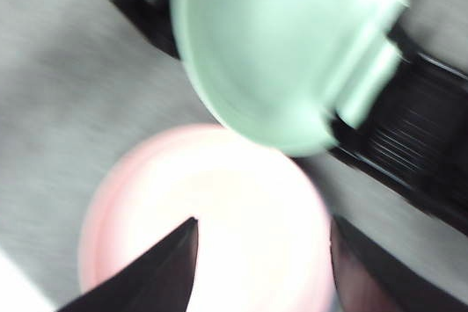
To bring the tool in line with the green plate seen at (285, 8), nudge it right.
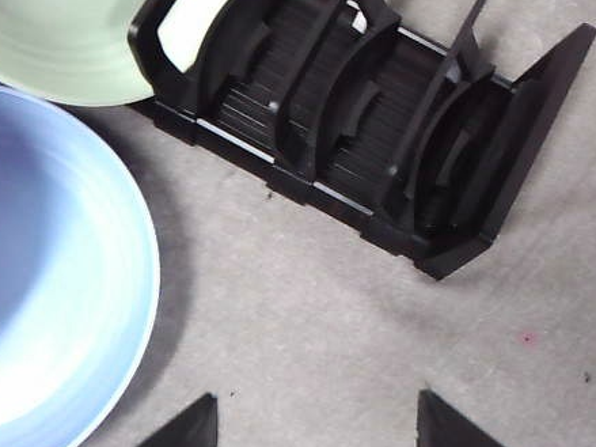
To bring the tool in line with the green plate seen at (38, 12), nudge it left.
